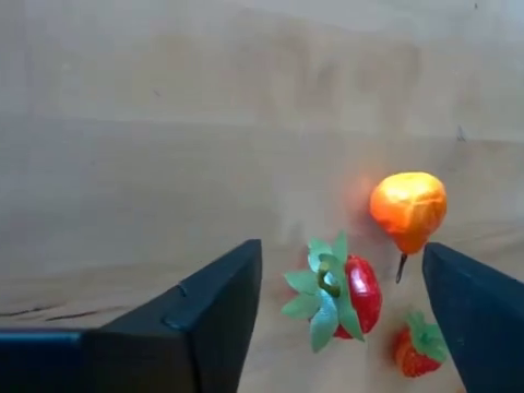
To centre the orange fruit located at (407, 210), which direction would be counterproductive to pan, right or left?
left
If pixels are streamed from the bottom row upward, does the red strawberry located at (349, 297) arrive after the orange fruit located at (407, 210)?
no
